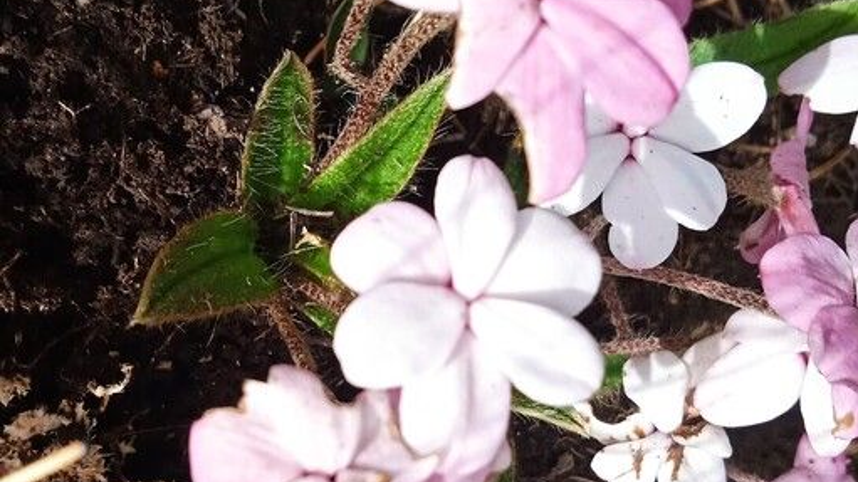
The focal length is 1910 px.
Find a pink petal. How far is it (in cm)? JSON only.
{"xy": [548, 116], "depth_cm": 15.9}
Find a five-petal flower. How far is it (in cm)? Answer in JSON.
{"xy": [665, 163], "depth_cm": 19.0}
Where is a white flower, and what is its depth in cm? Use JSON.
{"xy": [467, 311], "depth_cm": 16.8}
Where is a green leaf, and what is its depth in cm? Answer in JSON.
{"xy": [783, 37], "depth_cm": 21.1}
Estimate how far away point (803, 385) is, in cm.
19.3
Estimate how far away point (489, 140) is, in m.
0.232
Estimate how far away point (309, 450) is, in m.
0.165
